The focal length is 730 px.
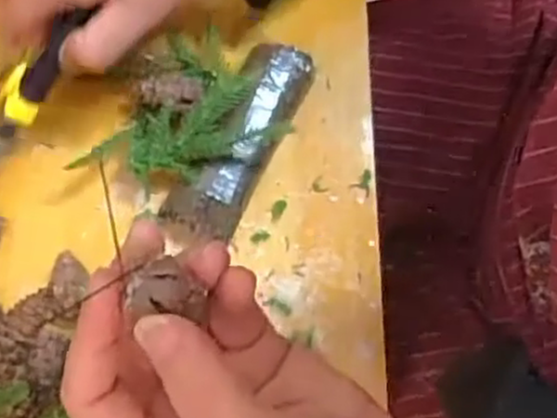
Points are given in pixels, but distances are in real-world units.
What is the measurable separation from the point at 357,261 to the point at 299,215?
0.04 meters

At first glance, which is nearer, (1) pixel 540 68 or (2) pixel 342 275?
(2) pixel 342 275

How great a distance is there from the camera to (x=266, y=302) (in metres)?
0.39

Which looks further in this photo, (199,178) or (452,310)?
(452,310)

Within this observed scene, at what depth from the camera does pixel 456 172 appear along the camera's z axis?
0.46m

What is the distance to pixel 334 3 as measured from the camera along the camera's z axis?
414mm

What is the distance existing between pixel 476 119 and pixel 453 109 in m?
0.01

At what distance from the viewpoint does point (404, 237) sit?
1.545ft

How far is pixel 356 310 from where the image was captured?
15.27 inches

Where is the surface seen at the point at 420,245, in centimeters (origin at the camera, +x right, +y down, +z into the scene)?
(9.0, 2.2, 47.0)

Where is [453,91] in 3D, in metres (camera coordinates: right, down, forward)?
(0.110, -0.075, 0.461)

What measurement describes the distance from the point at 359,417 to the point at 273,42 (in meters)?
0.22

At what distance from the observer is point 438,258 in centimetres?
46.9

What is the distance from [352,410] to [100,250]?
0.19 m

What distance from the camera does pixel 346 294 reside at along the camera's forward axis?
1.276 feet

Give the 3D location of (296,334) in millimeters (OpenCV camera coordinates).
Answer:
(9, 64, 385)

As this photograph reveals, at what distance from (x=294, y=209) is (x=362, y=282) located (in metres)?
0.05

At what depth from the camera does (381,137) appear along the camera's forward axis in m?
0.47

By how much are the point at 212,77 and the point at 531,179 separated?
17.0 centimetres

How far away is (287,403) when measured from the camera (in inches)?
9.71

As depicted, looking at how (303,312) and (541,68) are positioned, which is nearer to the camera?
(303,312)
